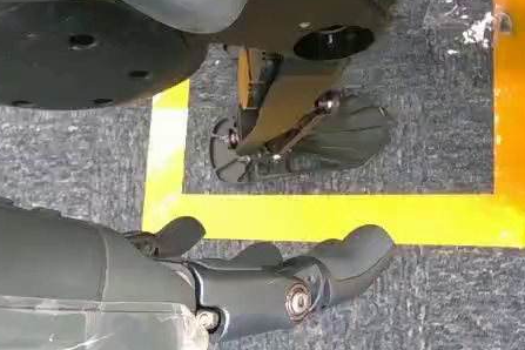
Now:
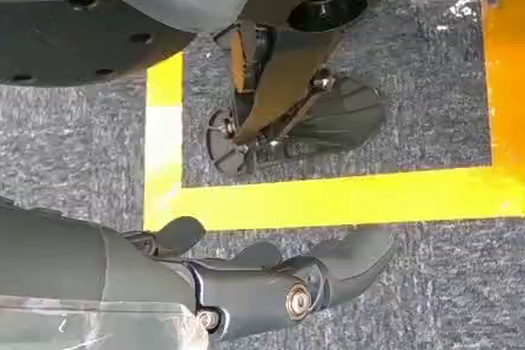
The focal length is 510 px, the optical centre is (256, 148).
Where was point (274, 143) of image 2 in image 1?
[276, 157]
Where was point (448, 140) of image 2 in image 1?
[451, 165]
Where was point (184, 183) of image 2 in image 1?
[185, 189]
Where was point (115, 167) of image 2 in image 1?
[117, 167]
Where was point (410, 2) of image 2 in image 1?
[422, 24]
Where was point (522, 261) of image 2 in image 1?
[517, 293]
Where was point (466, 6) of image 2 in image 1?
[479, 31]
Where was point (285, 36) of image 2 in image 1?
[291, 62]
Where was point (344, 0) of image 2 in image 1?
[351, 32]
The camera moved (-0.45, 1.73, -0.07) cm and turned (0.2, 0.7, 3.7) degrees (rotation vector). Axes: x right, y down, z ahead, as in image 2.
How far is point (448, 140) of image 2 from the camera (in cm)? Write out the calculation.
In image 1: (451, 165)
Lens distortion: small
Without the rotation = (451, 165) rotated by (-0.2, -0.7, -3.7) degrees = (445, 154)
Disparity in y = 154 - 140 = 14 px
Pixels from centre = 154 - 148 = 6 px
Depth = (focal length × move down - pixels from centre × move ahead) / disparity = (510 × 1.73 - 6 × (-0.07)) / 14 = (882.3 - (-0.42)) / 14 = 882.72 / 14 = 63.1 cm
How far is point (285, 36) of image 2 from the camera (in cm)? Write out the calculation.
In image 1: (291, 62)
Lens distortion: small
Without the rotation = (291, 62) rotated by (-0.2, -0.7, -3.7) degrees = (279, 62)
Disparity in y = 62 - 36 = 26 px
Pixels from centre = 62 - 148 = -86 px
Depth = (focal length × move down - pixels from centre × move ahead) / disparity = (510 × 1.73 - (-86) × (-0.07)) / 26 = (882.3 - 6.02) / 26 = 876.28 / 26 = 33.7 cm
